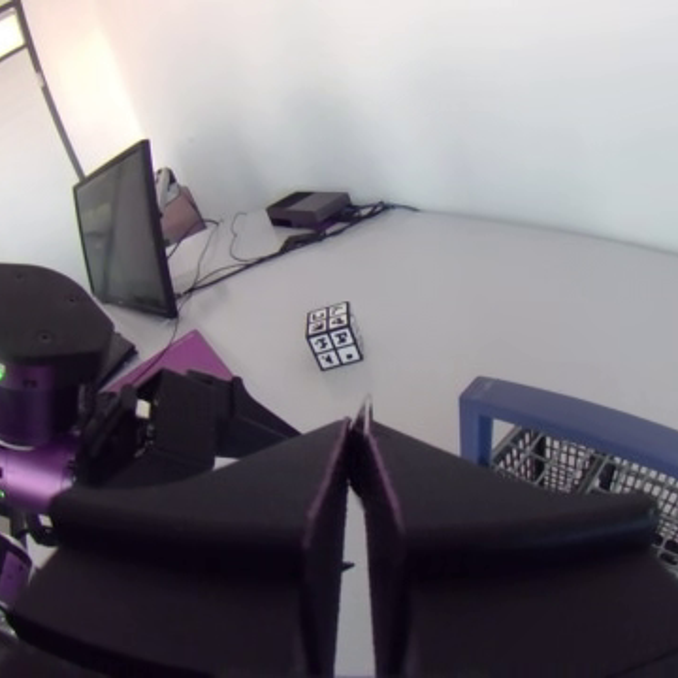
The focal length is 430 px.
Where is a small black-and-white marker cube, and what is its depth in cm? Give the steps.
Location: (334, 339)
Endpoints: (325, 307), (341, 367)
Size in the image = sqrt((341 - 325)^2 + (367 - 307)^2) = 62 px
Real size ≈ 8.3 cm
Distance = focal length * real size / size in the image = 430 * 8.3 / 62 = 57.6 cm
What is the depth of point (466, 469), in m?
0.063
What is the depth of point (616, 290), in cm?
51.7
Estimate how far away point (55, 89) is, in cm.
171.0
